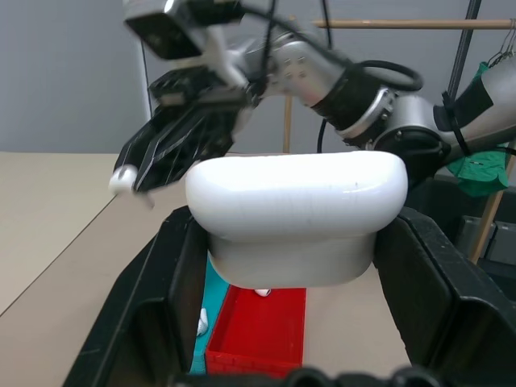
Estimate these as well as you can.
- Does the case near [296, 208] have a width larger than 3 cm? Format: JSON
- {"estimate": true}
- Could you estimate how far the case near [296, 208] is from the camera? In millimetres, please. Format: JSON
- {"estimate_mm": 73}
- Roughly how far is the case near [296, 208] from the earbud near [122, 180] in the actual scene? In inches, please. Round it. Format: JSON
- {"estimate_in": 4}
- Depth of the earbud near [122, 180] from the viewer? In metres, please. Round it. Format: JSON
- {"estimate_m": 0.15}
